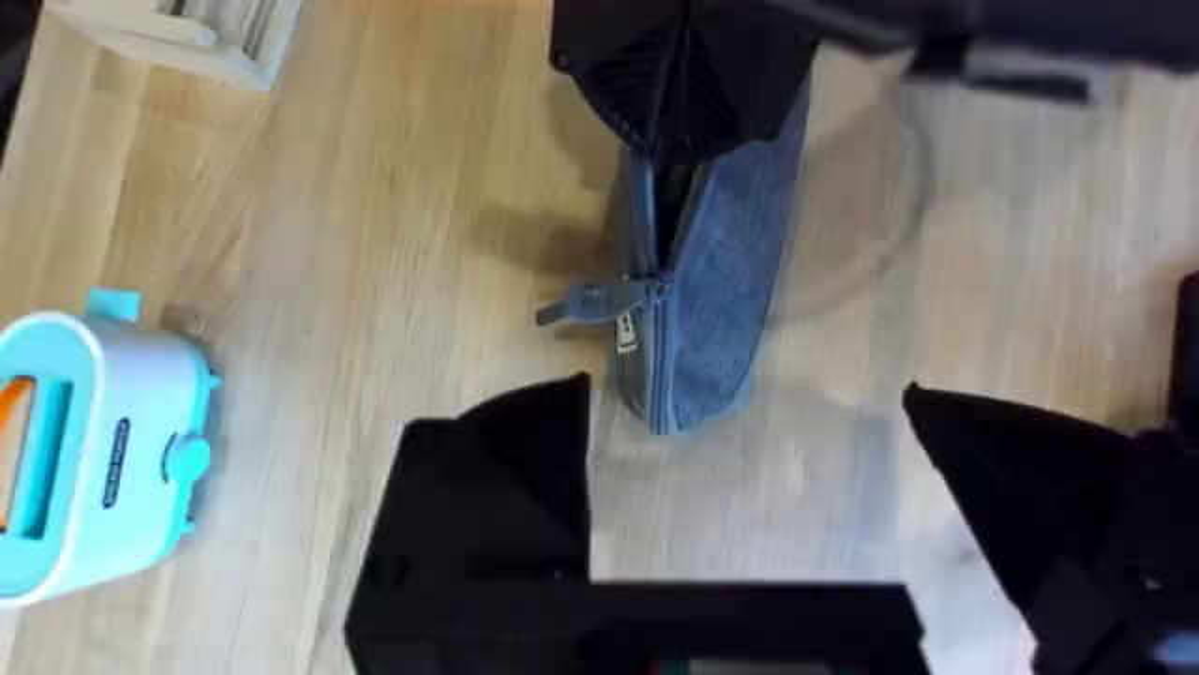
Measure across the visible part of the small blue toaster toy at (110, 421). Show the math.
Real size ~ 14.6 cm
Edge pixels: (110, 291), (110, 580)
Size in the image = 580 - 291 = 289 px
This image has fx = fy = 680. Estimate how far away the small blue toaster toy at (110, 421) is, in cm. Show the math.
Distance from the camera = focal length * real size / size in the image = 680 * 14.6 / 289 = 34.4 cm
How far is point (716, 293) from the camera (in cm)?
31.2
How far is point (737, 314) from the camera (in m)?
0.327
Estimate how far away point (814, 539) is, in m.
0.361
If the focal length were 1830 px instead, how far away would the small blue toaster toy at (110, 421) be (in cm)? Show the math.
Distance from the camera = focal length * real size / size in the image = 1830 * 14.6 / 289 = 92.4 cm
